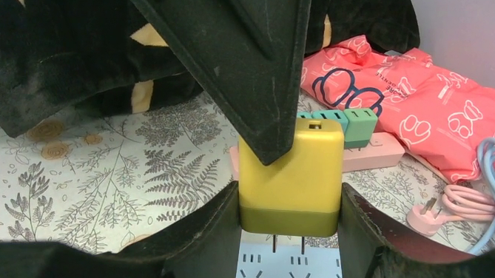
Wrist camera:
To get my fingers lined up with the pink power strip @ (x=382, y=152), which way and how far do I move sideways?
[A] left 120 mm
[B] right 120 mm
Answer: B
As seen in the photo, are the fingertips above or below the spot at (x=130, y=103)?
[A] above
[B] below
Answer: B
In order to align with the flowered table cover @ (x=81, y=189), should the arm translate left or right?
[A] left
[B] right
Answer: A
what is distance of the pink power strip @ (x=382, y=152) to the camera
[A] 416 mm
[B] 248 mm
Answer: A
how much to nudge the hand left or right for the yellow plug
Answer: Right 1 mm
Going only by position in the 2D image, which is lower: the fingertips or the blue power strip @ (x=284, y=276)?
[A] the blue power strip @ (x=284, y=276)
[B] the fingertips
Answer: A
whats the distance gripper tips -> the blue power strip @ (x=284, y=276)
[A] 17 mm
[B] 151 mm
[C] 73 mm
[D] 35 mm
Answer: B
